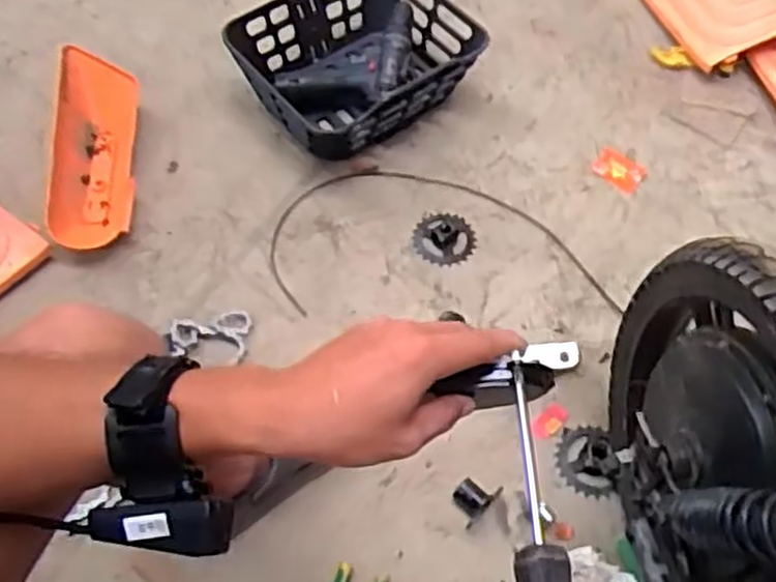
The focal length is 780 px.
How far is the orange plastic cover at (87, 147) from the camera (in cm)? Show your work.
Endpoints: (99, 57), (84, 251)
Physical span ~ 27.3 cm
Span in the image = sqrt((99 - 84)**2 + (251 - 57)**2) = 195 px
Depth = focal length * physical span / span in the image = 780 * 27.3 / 195 = 109.2 cm
